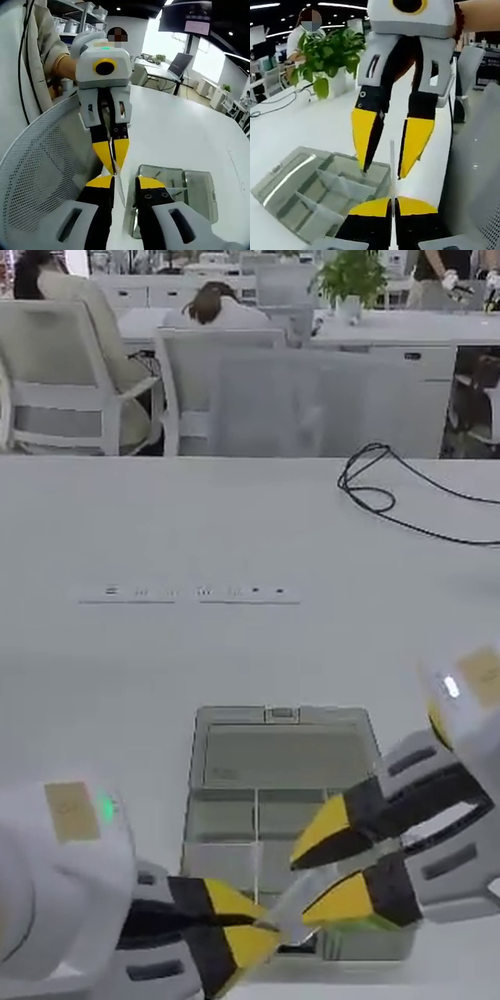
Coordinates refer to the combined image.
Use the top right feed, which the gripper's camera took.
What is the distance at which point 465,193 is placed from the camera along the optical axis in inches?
8.09

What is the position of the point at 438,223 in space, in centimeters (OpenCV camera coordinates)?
(3.0, 4.9, 6.7)

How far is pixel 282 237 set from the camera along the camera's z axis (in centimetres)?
18.8

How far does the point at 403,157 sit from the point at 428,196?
6.31 inches

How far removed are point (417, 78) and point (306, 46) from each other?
691 millimetres

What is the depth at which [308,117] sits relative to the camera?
57.9 centimetres

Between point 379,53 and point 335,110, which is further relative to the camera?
point 335,110

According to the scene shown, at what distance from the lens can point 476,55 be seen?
973mm

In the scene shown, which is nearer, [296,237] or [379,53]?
[379,53]

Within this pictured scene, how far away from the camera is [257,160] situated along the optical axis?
0.381 metres

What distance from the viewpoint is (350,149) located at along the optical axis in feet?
1.239

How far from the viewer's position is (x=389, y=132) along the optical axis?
41.3 cm

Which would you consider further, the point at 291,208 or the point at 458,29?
the point at 291,208

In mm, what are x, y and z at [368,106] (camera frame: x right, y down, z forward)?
(-5, -15, 133)

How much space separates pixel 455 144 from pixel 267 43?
14.254ft

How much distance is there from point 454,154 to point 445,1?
0.933 ft

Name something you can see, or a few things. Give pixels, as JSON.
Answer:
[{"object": "divider", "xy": [392, 172]}]

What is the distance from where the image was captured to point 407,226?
6.8 cm
